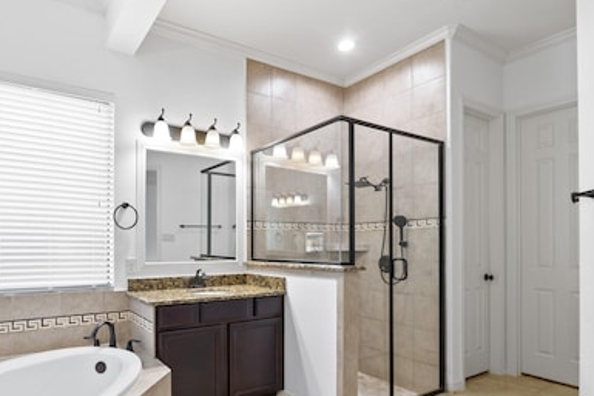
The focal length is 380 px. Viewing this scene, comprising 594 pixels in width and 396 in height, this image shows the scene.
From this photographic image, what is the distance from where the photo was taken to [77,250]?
7.45ft

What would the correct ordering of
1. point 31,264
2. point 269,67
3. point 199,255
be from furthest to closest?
point 269,67 > point 199,255 > point 31,264

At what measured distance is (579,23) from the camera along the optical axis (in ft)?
8.29

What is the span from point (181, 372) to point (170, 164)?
150 cm

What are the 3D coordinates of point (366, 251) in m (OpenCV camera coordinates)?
(0.51, 0.45, 3.19)

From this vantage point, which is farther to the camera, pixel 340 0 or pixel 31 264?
pixel 340 0

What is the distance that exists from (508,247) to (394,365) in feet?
5.16

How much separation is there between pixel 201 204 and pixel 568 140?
2961 millimetres

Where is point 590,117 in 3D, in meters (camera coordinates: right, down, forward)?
(1.43, -0.37, 2.36)

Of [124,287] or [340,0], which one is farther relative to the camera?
[340,0]

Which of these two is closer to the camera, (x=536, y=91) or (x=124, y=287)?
(x=124, y=287)

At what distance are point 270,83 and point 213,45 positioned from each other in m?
0.61

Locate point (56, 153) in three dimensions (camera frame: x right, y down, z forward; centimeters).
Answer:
(-156, -29, 225)

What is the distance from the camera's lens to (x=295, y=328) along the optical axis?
2621mm

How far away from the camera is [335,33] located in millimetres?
3298

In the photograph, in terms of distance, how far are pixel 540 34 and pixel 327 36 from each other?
1649mm

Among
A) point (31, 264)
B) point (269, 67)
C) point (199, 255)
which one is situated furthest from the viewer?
point (269, 67)

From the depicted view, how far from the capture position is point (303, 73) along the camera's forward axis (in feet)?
12.4

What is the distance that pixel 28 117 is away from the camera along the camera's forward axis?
217 centimetres

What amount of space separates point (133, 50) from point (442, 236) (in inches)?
105

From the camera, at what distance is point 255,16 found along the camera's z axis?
2.95m

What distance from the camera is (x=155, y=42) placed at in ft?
9.28

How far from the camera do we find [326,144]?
2.85 meters
